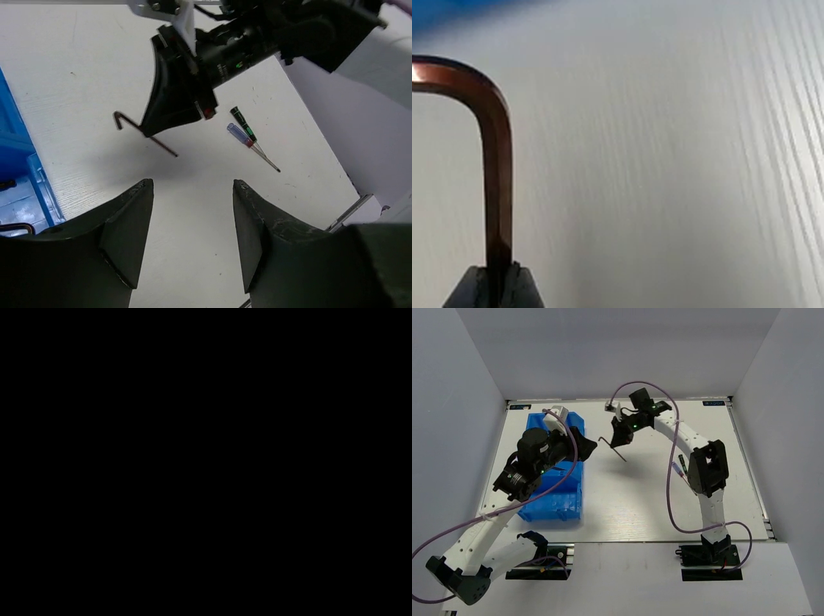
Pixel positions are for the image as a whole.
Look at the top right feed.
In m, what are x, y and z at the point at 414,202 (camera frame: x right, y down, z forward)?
(-0.107, 0.025, 0.312)

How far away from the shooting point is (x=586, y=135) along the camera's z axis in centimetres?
29.5

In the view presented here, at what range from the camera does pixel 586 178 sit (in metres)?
0.292

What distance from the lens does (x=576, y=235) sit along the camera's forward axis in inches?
11.42

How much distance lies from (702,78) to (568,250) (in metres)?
0.100

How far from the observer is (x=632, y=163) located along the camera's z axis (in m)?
0.288

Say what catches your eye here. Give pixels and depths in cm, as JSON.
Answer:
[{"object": "hex key", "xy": [499, 166], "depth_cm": 12.2}]

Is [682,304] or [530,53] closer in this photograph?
[682,304]

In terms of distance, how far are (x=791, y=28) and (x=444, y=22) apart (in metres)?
0.157

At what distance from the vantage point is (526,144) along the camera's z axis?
0.987 ft

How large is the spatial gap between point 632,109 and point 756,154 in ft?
0.191

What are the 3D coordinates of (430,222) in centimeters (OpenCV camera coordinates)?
(-9.8, 3.6, 30.9)

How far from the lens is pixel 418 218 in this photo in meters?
0.311

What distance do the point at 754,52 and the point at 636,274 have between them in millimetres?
110

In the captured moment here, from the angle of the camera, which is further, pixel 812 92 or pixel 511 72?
pixel 511 72

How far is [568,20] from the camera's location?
0.995 ft

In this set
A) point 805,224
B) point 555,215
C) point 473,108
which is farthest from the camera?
point 555,215

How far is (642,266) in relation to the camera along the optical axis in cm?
28.1
